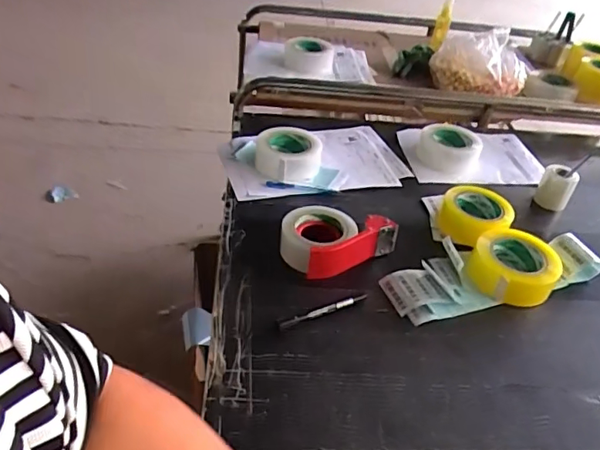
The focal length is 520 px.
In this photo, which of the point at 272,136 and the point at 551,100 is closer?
the point at 272,136

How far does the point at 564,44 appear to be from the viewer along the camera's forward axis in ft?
4.845

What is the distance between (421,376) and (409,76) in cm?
83.4

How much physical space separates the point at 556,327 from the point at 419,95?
0.631 m

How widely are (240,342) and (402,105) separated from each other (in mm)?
764

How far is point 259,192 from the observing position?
922 millimetres

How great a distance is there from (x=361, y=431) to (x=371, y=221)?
0.311m

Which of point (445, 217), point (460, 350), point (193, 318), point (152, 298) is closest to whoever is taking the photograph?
point (460, 350)

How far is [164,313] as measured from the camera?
1.849m

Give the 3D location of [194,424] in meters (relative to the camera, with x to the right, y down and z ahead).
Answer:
(-0.077, 0.146, 0.381)

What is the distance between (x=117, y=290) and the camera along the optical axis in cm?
194.8

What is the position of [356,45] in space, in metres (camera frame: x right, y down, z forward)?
(0.166, -0.529, 1.522)

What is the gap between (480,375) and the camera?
0.660m

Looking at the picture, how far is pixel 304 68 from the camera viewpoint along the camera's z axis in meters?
1.257

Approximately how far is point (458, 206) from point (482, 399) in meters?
0.355

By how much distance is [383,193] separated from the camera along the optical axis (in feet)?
3.108

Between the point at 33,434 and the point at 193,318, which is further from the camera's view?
the point at 193,318

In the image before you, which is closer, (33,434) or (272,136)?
(33,434)

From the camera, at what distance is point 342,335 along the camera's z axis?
69.0 centimetres

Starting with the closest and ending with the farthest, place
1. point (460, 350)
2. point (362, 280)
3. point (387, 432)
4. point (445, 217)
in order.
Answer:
point (387, 432) < point (460, 350) < point (362, 280) < point (445, 217)

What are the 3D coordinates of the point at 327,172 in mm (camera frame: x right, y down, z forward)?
(52, -99, 986)

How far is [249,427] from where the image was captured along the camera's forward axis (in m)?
0.573

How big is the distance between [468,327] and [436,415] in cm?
16.4
